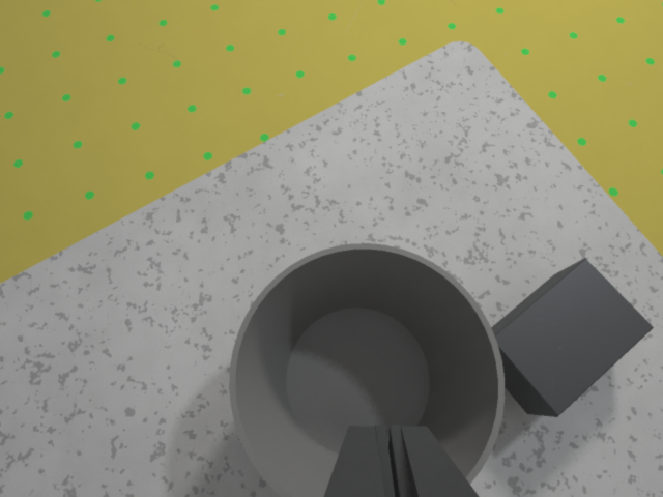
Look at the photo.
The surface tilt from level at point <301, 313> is 76°.
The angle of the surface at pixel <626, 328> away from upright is 90°.
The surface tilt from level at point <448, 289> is 81°.
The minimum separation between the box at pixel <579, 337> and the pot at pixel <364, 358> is 16 millimeters.
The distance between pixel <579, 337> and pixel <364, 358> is 109 millimeters.
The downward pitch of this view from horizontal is 72°.
